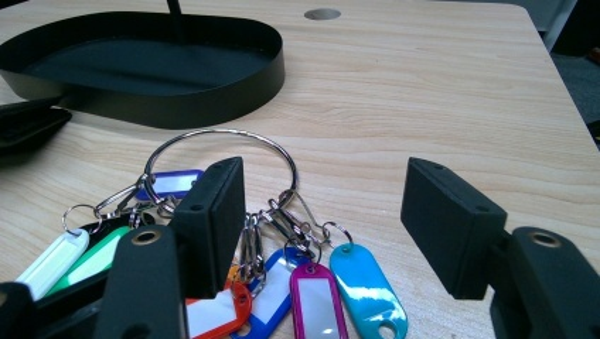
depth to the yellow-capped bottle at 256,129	not visible
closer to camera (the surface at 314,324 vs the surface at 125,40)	the surface at 314,324
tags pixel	357,281
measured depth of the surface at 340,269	13.8 cm
